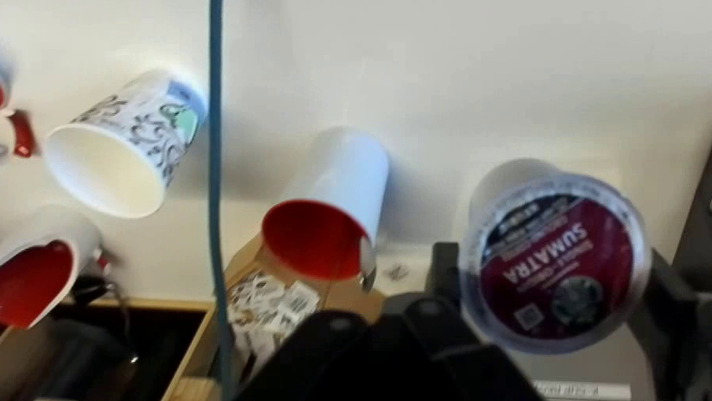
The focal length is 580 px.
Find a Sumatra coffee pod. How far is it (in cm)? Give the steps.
Location: (554, 252)
Edges: (464, 239), (645, 284)
Size in pixels = sqrt((645 - 464)^2 + (284 - 239)^2) = 187 px
True size ≈ 4.8 cm
Distance = focal length * true size / size in pixels = 580 * 4.8 / 187 = 14.9 cm
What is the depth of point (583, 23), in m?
0.418
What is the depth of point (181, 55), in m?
0.484
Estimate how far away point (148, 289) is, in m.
0.721
